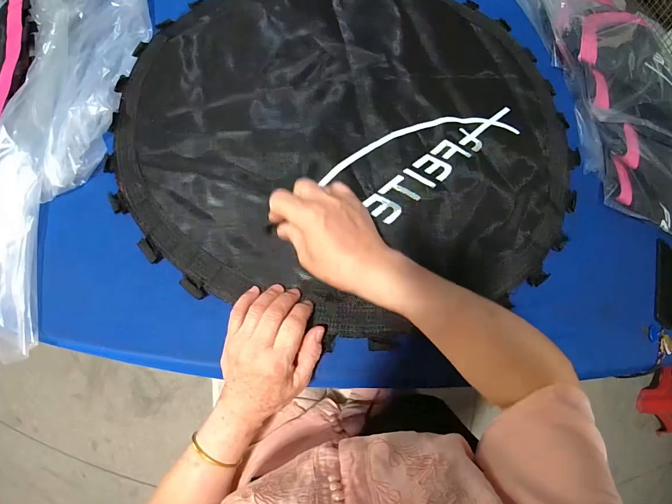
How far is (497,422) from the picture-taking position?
0.301 meters

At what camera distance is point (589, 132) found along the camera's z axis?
511mm

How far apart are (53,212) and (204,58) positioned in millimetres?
328

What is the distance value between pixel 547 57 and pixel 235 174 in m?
0.669

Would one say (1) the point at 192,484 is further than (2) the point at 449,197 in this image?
No

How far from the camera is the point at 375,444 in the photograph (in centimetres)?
30.5

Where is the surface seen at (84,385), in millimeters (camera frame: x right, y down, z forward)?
(-844, 445, 918)

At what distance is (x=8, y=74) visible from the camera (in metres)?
0.364

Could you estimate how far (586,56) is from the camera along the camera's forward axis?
1.540 ft

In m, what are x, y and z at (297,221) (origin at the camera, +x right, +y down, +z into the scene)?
(-0.037, -0.030, 0.347)

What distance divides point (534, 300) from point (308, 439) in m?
0.332

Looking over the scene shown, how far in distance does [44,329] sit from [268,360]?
13.00 inches

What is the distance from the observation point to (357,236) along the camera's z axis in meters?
0.339

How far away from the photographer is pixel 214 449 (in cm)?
33.0

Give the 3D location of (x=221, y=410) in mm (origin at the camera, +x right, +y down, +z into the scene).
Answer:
(-121, 171, 343)

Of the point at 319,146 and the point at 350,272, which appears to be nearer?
the point at 350,272

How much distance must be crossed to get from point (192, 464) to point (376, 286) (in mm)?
283

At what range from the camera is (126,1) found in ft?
1.604

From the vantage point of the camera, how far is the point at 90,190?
0.393 metres

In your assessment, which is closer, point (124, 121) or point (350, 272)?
point (350, 272)

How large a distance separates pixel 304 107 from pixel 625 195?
0.550 metres
